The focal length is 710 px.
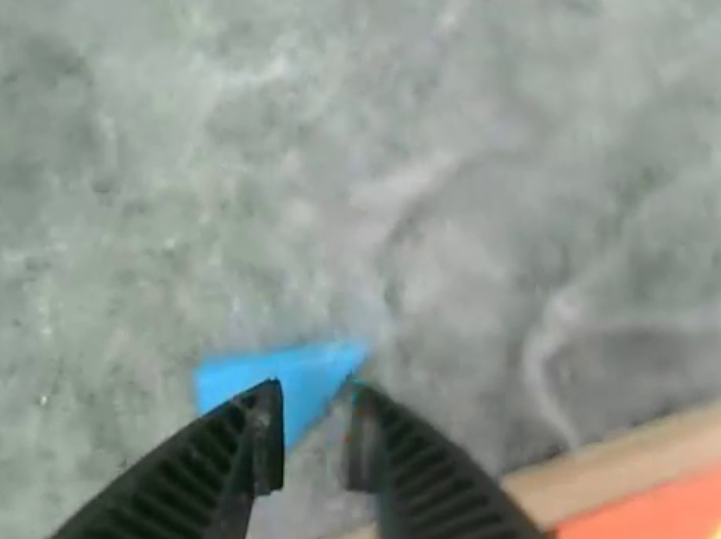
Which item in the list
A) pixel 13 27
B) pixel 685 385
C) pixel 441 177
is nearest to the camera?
pixel 13 27

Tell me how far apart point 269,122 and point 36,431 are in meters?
0.079

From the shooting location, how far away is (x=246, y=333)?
14.5cm

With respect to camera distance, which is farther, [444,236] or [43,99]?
[444,236]

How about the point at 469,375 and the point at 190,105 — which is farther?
the point at 469,375

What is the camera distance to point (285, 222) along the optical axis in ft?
0.462

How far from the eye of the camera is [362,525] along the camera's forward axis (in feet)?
0.533

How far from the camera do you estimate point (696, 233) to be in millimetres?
158

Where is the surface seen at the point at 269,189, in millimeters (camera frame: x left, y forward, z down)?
(18, 139, -16)

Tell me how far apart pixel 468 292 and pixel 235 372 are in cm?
5.2

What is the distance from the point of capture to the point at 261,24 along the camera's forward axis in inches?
5.18

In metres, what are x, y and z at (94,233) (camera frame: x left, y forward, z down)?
(0.051, 0.135, -0.007)

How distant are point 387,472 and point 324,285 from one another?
0.160 ft

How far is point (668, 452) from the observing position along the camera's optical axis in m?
0.162

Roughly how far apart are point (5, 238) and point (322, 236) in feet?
0.199

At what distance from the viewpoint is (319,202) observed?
0.141m

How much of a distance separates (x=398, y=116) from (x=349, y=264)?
1.22 inches

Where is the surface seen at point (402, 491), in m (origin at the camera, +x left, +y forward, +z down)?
(-0.006, 0.102, 0.032)

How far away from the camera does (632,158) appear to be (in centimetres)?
15.1

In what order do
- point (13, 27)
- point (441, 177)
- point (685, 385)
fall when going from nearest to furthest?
point (13, 27) → point (441, 177) → point (685, 385)

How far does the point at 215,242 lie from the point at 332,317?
2.9cm

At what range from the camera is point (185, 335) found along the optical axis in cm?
14.3

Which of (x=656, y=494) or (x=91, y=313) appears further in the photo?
(x=656, y=494)
